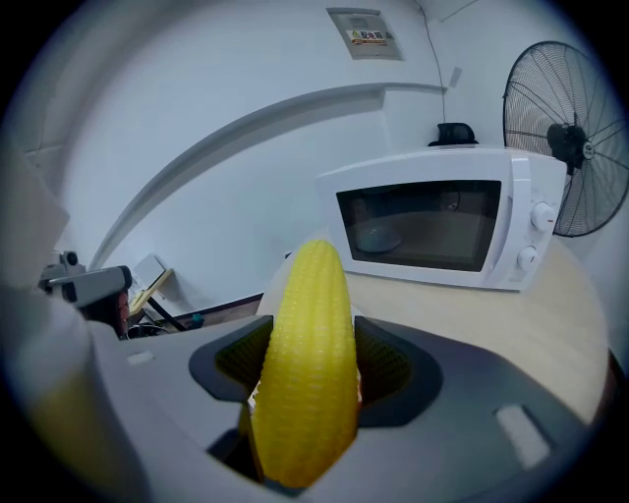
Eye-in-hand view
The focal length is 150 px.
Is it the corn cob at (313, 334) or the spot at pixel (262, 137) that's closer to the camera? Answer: The corn cob at (313, 334)
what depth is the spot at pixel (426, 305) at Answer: 0.240 m
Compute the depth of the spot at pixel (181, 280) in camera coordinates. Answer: 1.319 m
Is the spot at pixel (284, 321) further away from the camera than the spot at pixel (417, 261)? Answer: No
